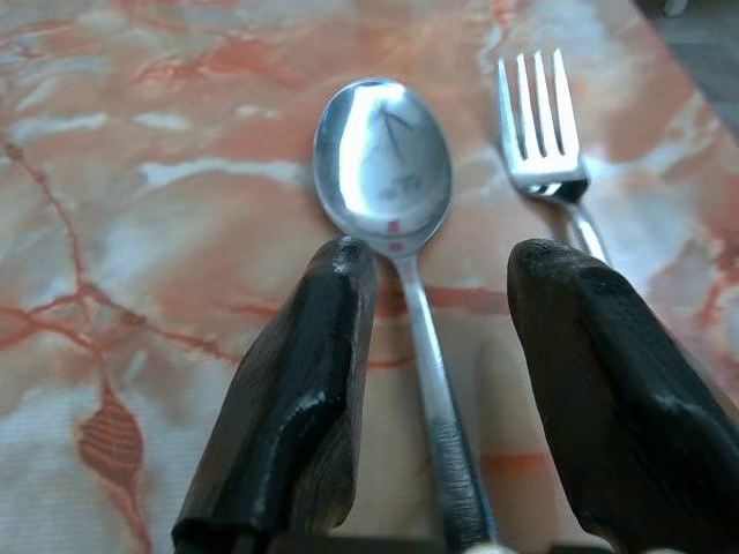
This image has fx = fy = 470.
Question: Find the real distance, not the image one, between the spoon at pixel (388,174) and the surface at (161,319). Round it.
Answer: Around 7 centimeters, point to point.

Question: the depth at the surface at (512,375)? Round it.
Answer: 11 centimeters, roughly.

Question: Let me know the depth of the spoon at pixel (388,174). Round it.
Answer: I'd say 13 centimeters.

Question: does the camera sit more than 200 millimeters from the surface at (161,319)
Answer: no

